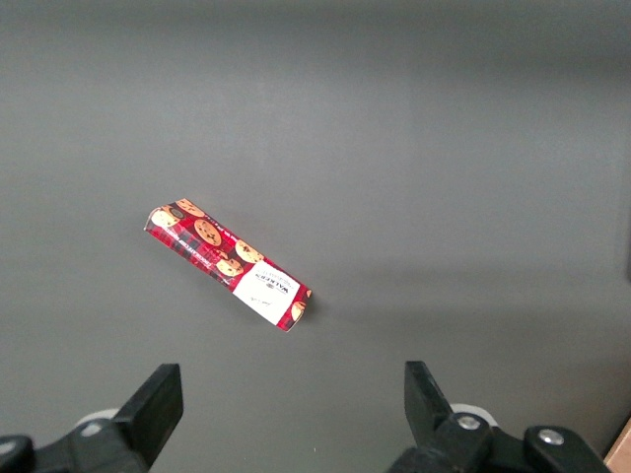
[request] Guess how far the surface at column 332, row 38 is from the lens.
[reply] Roughly 51.2 cm.
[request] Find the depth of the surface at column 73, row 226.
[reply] Roughly 55.4 cm.
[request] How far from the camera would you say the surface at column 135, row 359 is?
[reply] Roughly 59.0 cm.
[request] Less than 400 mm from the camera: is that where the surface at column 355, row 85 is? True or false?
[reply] False.
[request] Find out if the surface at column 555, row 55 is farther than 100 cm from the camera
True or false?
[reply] False.
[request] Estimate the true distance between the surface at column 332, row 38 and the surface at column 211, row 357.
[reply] Roughly 49.3 cm.
